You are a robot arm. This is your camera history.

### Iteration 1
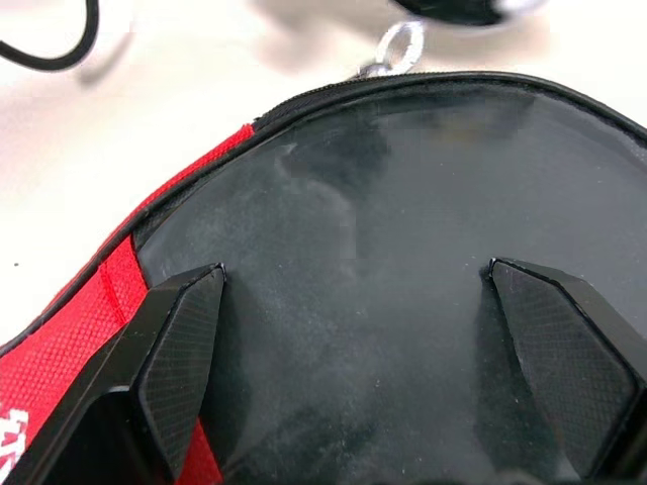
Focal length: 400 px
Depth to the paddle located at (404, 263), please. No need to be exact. Around 106 mm
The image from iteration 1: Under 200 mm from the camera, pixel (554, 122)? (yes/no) Yes

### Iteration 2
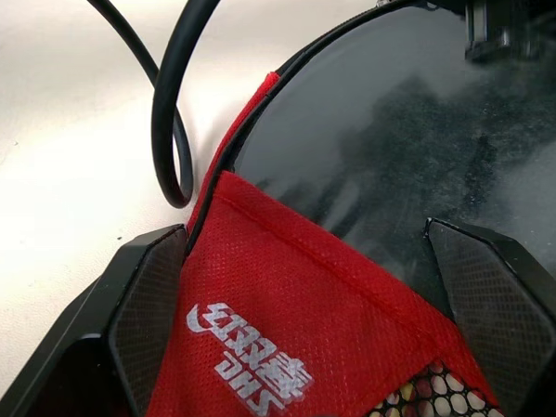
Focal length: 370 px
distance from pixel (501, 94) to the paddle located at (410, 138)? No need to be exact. Around 38 mm
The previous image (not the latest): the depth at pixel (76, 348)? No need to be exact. Around 89 mm
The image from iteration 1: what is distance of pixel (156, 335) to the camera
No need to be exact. Around 66 mm
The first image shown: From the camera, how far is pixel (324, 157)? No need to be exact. Around 119 mm
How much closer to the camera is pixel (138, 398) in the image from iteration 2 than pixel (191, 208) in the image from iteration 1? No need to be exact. 44 mm
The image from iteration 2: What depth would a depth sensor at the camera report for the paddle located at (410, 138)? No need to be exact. Around 119 mm
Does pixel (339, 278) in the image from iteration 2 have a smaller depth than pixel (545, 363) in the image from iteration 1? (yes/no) No
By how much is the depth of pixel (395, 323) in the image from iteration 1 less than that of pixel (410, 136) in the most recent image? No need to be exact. 20 mm
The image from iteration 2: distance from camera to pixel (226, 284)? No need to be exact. Around 100 mm
